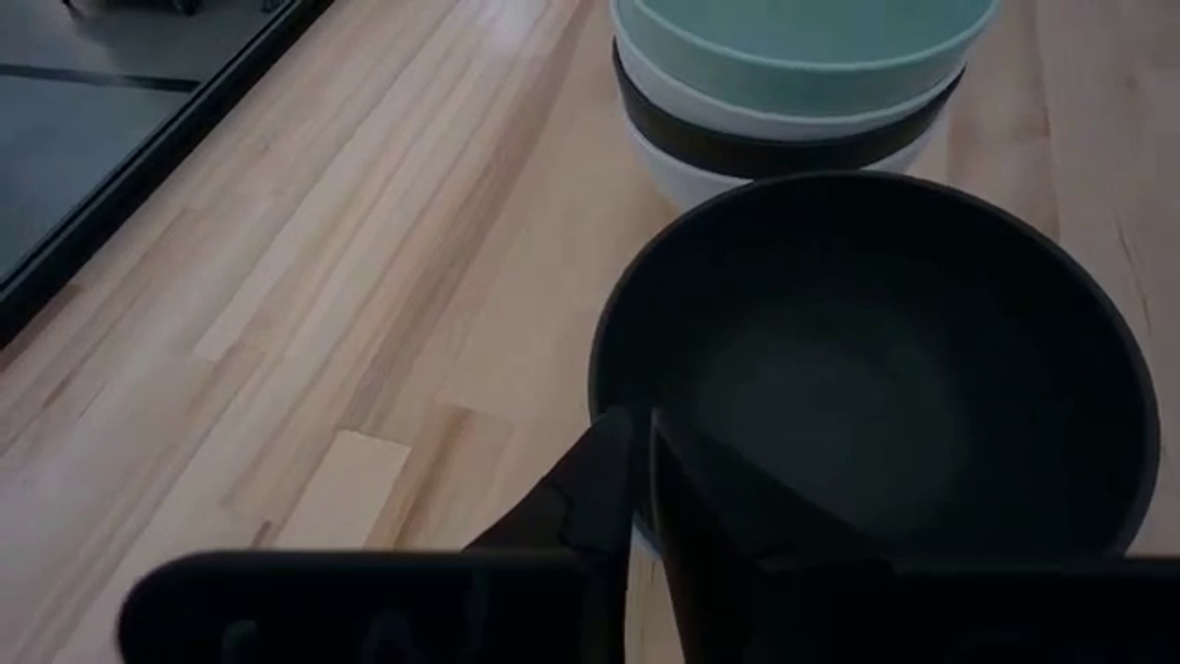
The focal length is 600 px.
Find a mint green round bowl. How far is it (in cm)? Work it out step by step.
Pixel: (734, 61)
Edge pixels: (651, 59), (963, 59)
Apparent size = 963 - 651 = 312 px
Actual size ≈ 10.8 cm
Distance from the camera = focal length · actual size / apparent size = 600 · 10.8 / 312 = 20.8 cm
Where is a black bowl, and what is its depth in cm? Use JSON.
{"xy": [858, 325], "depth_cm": 23.6}
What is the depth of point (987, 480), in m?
0.202
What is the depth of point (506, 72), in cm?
45.3
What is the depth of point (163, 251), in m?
0.396
